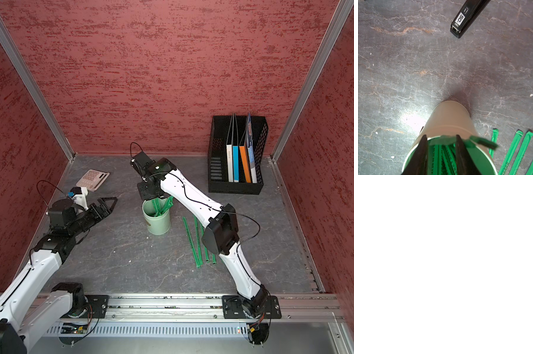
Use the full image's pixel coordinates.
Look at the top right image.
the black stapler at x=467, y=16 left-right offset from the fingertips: Right by 2.0 inches.
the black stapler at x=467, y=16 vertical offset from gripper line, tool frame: Up by 4.6 inches.
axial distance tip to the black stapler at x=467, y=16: 7.2 inches.
